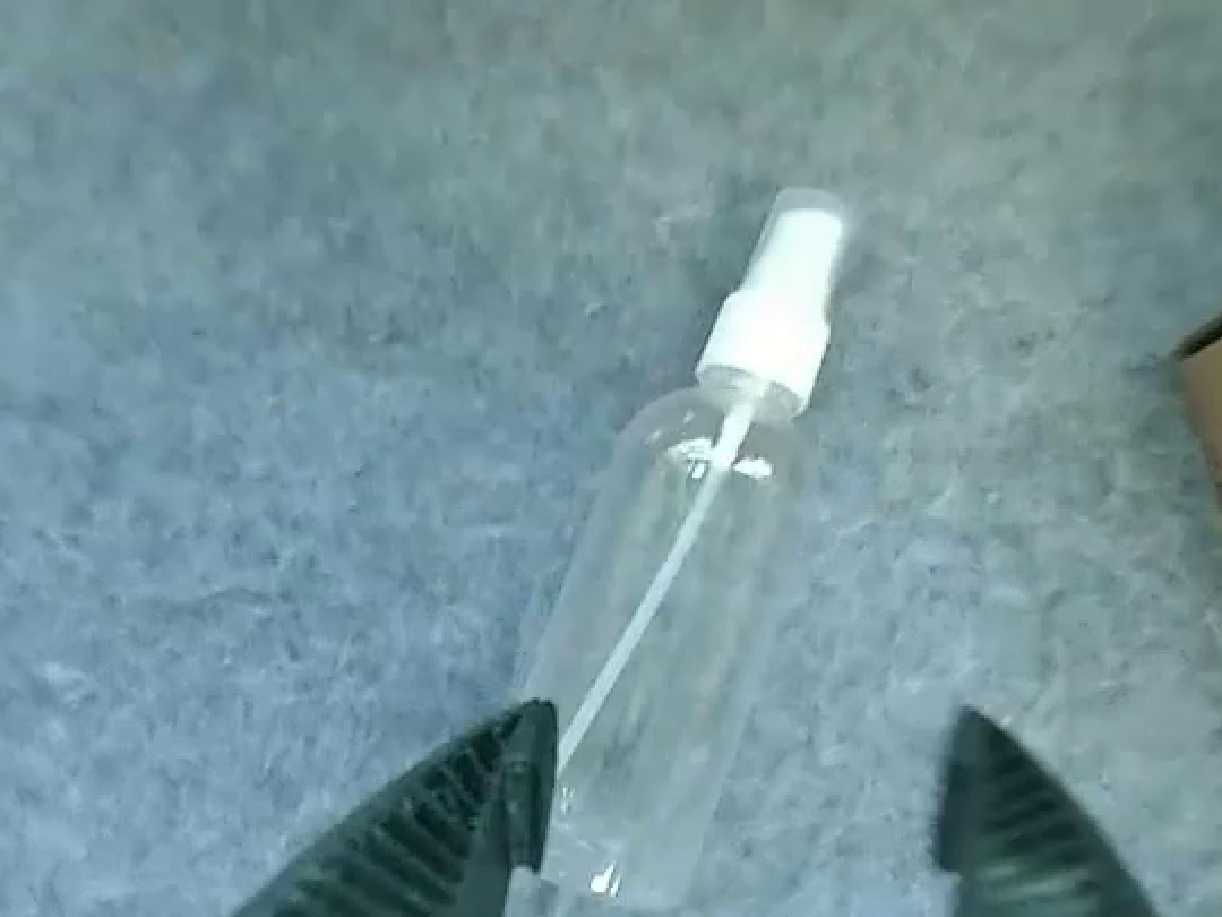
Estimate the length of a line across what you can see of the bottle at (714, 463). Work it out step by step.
Actual size ≈ 15.7 cm
Endpoints: (570, 886), (808, 192)
Size in the image = √((808 - 570)² + (886 - 192)²) = 734 px
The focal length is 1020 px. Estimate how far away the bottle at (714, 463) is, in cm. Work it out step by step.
Distance from the camera = focal length × actual size / size in the image = 1020 × 15.7 / 734 = 21.8 cm
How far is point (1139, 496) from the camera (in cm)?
20.8
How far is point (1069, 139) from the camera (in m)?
0.218
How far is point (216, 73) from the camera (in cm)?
24.4
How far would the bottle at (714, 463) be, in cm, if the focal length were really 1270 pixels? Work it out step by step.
Distance from the camera = focal length × actual size / size in the image = 1270 × 15.7 / 734 = 27.2 cm
